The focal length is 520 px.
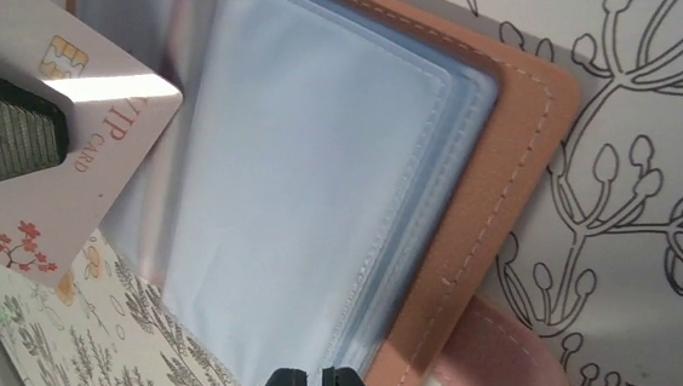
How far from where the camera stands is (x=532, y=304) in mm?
91

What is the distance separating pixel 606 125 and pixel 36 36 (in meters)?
0.120

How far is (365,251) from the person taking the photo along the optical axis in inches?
4.03

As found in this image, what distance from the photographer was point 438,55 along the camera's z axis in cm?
8.7

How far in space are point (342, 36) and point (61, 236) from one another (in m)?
0.105

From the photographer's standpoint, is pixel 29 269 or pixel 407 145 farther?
pixel 29 269

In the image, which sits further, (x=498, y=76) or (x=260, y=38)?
(x=260, y=38)

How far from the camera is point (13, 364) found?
30.9cm

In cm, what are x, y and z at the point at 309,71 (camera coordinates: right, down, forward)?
(-0.7, -2.4, 10.3)

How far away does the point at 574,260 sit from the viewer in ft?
0.279

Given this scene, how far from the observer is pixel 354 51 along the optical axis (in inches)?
3.80

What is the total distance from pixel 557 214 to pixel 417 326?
0.033 metres

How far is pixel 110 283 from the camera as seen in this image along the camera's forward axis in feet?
0.648

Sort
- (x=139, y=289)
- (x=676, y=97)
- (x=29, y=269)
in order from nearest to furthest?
1. (x=676, y=97)
2. (x=29, y=269)
3. (x=139, y=289)

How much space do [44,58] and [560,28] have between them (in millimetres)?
112

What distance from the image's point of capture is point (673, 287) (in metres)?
0.077

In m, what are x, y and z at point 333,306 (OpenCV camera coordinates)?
(-0.002, 0.024, 0.110)

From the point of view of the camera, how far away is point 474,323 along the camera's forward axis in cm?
9.6

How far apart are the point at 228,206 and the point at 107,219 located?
66mm

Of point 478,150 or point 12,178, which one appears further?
point 12,178

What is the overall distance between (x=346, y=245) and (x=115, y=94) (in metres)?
0.071

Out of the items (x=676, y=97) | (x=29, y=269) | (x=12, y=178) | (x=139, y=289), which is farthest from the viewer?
(x=139, y=289)

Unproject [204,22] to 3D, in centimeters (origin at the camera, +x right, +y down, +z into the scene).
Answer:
(-3.2, -3.9, 11.8)
